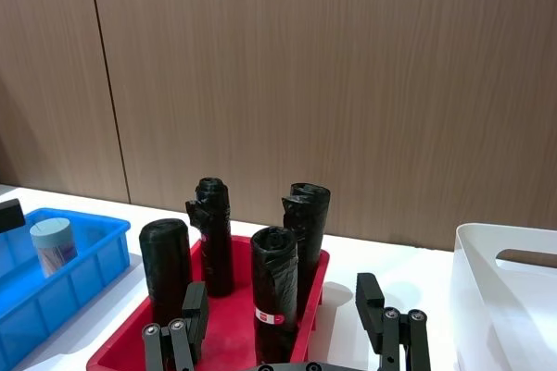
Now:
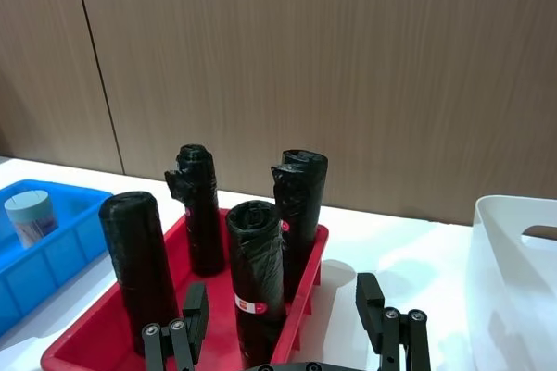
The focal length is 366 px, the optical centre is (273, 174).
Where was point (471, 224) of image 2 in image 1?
[452, 249]
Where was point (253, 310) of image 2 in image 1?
[272, 321]
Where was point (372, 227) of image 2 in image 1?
[365, 252]
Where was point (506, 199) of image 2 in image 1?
[482, 226]
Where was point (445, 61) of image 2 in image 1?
[427, 107]
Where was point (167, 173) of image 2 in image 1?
[187, 203]
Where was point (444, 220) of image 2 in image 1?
[428, 246]
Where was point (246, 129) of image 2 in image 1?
[249, 162]
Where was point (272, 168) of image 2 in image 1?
[283, 199]
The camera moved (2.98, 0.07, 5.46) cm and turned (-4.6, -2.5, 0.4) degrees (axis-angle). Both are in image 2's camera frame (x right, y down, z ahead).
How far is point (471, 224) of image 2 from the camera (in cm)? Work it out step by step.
Match in image 1: (452, 249)
Lens distortion: small
Without the rotation = (452, 249) rotated by (4.6, 2.5, -0.4) degrees = (470, 219)
Shift in y = 219 - 224 = -5 px, too small to triangulate
Depth by eye ≈ 51.9 cm
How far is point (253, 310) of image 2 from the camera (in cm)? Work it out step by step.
Match in image 1: (272, 321)
Lens distortion: small
Without the rotation = (272, 321) rotated by (4.6, 2.5, -0.4) degrees = (289, 288)
Shift in x = 289 - 253 = 36 px
Pixels from centre = 289 - 273 = 16 px
Depth = (focal length · move right - pixels from centre · move ahead) / shift = (366 · 2.98 - 16 · 5.46) / 36 = (1090.68 - 87.36) / 36 = 1003.32 / 36 = 27.9 cm
